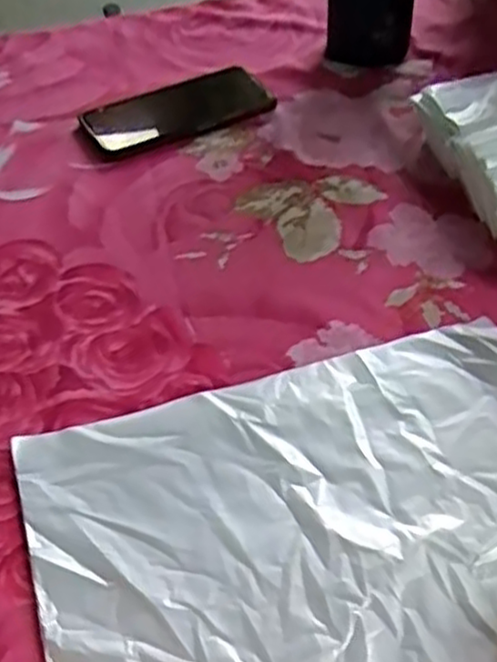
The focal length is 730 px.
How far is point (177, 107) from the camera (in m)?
0.624
